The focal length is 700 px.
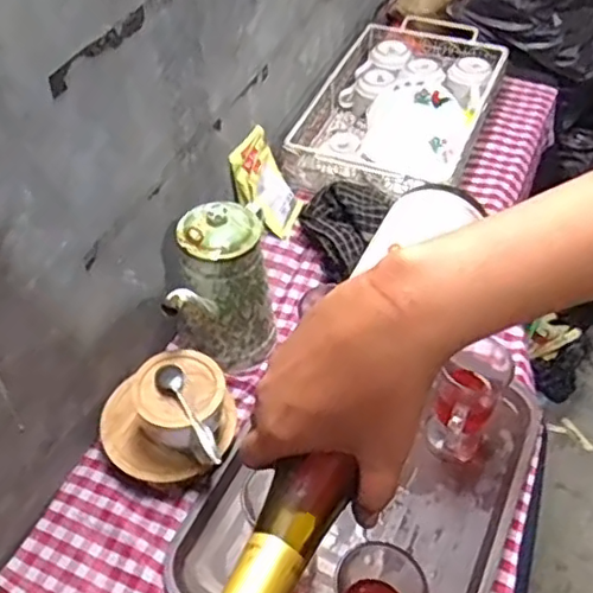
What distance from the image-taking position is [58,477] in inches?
30.75

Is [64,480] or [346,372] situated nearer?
[346,372]

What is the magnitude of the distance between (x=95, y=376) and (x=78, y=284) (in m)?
0.143

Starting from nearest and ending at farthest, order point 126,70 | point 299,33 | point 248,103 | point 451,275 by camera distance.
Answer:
point 451,275 < point 126,70 < point 248,103 < point 299,33

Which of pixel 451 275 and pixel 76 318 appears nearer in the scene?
pixel 451 275

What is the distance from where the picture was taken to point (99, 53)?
0.620m

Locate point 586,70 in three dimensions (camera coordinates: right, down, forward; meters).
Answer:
(0.545, -0.427, 1.343)

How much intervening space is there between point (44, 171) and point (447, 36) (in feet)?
3.069

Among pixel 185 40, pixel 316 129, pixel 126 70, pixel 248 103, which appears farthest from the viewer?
pixel 316 129

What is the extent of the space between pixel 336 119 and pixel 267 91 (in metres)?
0.245

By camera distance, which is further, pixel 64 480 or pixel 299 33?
pixel 299 33

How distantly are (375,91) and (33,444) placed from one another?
0.799 meters

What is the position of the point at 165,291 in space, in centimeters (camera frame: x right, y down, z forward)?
(-16.6, -0.7, 87.0)

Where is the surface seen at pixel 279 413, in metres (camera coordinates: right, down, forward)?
(-0.009, 0.057, 0.340)

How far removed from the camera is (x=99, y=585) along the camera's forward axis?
28.07 inches

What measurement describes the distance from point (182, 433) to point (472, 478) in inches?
13.05

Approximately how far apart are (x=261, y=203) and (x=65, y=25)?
0.467 m

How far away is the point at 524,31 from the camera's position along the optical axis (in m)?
1.301

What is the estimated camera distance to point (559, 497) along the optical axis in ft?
5.302

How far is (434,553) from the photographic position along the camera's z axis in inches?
29.32

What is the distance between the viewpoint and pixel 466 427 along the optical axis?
77.0 cm

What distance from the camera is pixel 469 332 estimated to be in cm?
31.8

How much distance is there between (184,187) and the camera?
84.3cm
